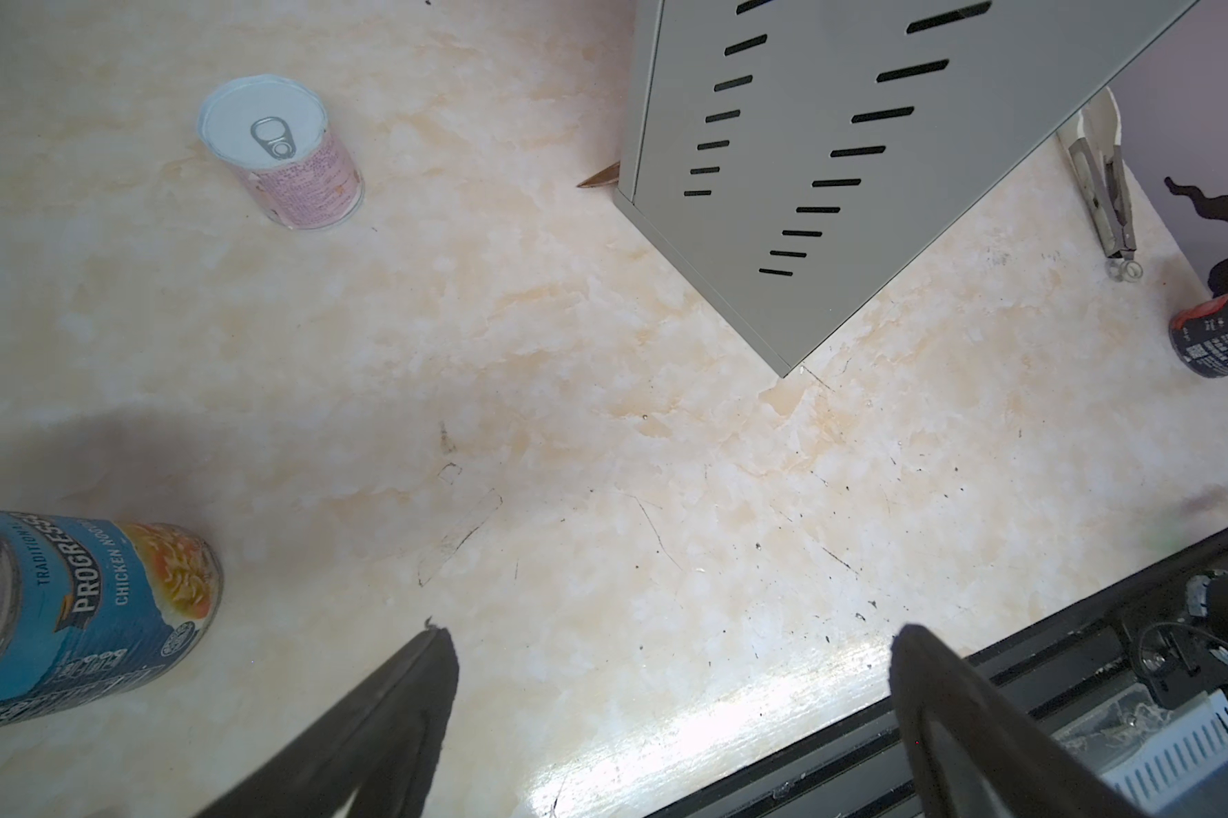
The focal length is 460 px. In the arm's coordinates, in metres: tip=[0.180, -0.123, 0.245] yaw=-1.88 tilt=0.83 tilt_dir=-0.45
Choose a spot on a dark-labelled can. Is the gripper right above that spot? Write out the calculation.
Dark-labelled can: pixel (135, 580)
Spot straight below the gripper: (611, 602)
Error right in the picture ~ -0.234 m
Error up in the picture ~ 0.015 m
Picture right, in the arm's axes = (cos(yaw), sin(yaw)) = (cos(-1.88), sin(-1.88)) = (-0.304, -0.953)
Picture up, in the arm's axes = (-sin(yaw), cos(yaw)) = (0.953, -0.304)
Move = error right * picture right + error up * picture up = -0.234 * (-0.304, -0.953) + 0.015 * (0.953, -0.304) = (0.085, 0.218) m
Target = tip + move = (0.180, -0.123) + (0.085, 0.218) = (0.265, 0.095) m
Length of the move = sqrt(0.085**2 + 0.218**2) = 0.234 m
Lined up (within 0.02 m)? 0.234 >= 0.02, so no
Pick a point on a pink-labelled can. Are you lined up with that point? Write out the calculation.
Pink-labelled can: pixel (264, 124)
Spot straight below the gripper: (611, 602)
Error right in the picture ~ -0.244 m
Error up in the picture ~ 0.282 m
Picture right, in the arm's axes = (cos(yaw), sin(yaw)) = (cos(-1.88), sin(-1.88)) = (-0.304, -0.953)
Picture up, in the arm's axes = (-sin(yaw), cos(yaw)) = (0.953, -0.304)
Move = error right * picture right + error up * picture up = -0.244 * (-0.304, -0.953) + 0.282 * (0.953, -0.304) = (0.343, 0.147) m
Target = tip + move = (0.180, -0.123) + (0.343, 0.147) = (0.523, 0.024) m
Length of the move = sqrt(0.343**2 + 0.147**2) = 0.373 m
Lined up (within 0.02 m)? 0.373 >= 0.02, so no
